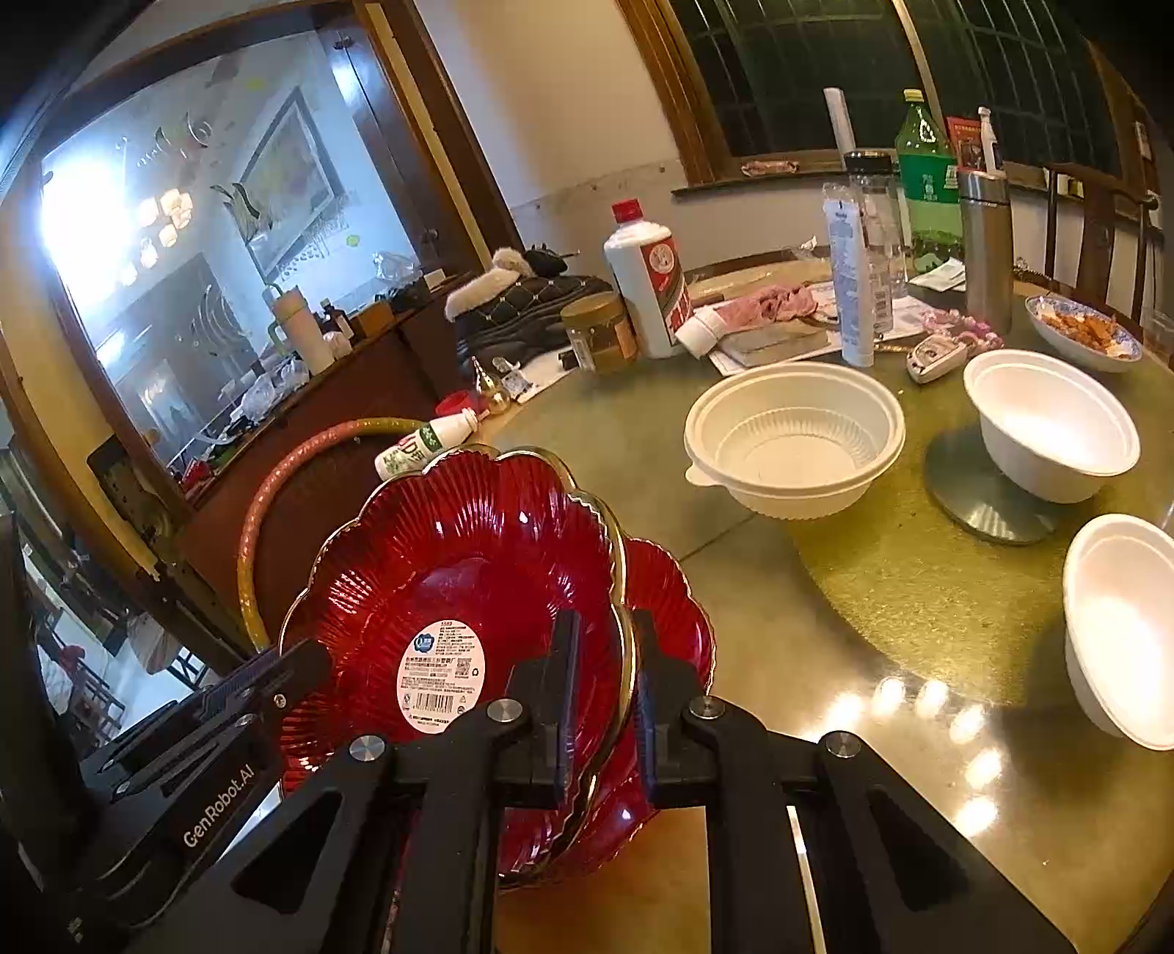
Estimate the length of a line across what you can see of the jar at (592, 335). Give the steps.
Real size ≈ 7.1 cm
Endpoints: (570, 343), (630, 323)
Size in the image = √((630 − 570)² + (343 − 323)²) = 63 px
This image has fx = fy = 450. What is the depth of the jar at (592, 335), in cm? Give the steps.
Distance = focal length × real size ÷ size in the image = 450 × 7.1 ÷ 63 = 50.7 cm
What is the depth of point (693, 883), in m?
0.16
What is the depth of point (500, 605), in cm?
16.1
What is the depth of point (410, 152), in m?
1.13
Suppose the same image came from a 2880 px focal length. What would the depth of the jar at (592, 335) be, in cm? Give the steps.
Distance = focal length × real size ÷ size in the image = 2880 × 7.1 ÷ 63 = 324.6 cm
